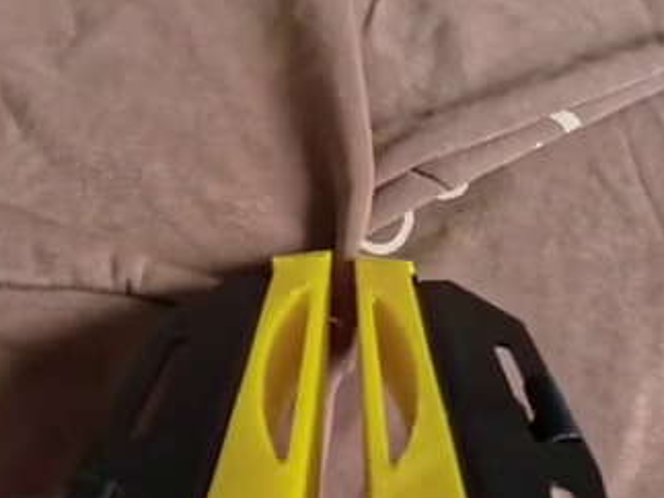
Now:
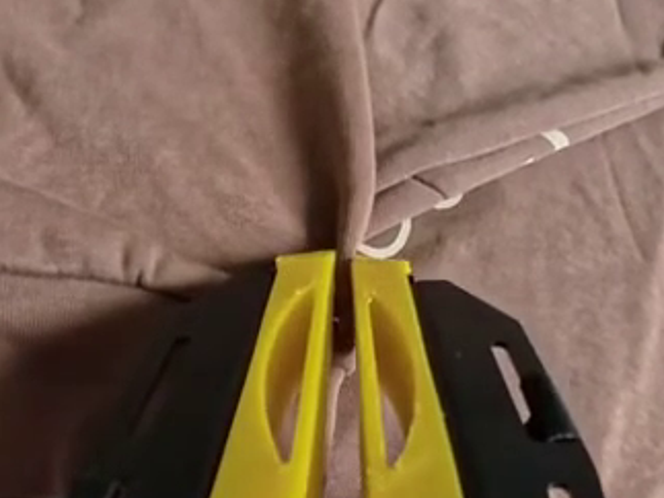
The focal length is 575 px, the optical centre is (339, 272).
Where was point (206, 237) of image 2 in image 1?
[196, 245]
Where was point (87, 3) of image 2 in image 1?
[82, 23]
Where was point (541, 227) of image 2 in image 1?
[553, 213]
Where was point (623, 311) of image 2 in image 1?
[645, 296]
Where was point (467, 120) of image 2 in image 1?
[470, 107]
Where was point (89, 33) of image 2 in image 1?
[83, 53]
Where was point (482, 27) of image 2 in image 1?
[486, 12]
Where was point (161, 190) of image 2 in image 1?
[151, 200]
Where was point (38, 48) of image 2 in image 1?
[32, 71]
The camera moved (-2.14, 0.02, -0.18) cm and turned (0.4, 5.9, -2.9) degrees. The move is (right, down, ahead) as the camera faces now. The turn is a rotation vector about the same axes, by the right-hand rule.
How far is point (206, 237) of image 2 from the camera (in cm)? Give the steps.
In image 1: (196, 245)
Lens distortion: small
With the camera's turn undone = (196, 245) rotated by (-0.4, -5.9, 2.9) degrees = (133, 239)
Shift in x = 133 - 206 = -73 px
Pixels from centre = 133 - 339 = -206 px
Depth = (focal length * move right - pixels from centre * move ahead) / shift = (575 * (-2.14) - (-206) * (-0.18)) / (-73) = (-1230.5 - 37.08) / (-73) = -1267.58 / (-73) = 17.4 cm
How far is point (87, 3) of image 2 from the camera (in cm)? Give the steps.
In image 1: (82, 23)
Lens distortion: too large to triangulate
Estimated depth ≈ 20.1 cm
